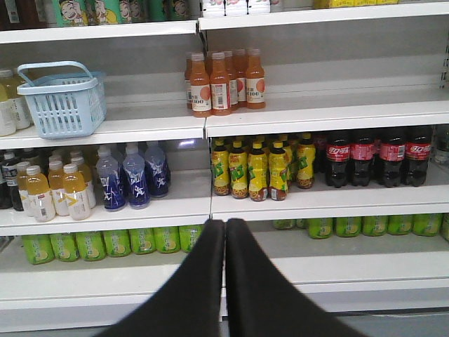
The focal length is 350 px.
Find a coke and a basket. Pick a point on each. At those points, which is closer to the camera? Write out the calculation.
Coke: at (418, 144), depth ≈ 116.6 cm
Basket: at (66, 103), depth ≈ 95.8 cm
Comparison: 95.8 < 116.6
Closer to the camera: basket
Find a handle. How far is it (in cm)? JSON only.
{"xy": [21, 68], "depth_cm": 92.9}
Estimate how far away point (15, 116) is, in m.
1.091
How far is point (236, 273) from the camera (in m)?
0.084
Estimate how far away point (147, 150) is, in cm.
120.7
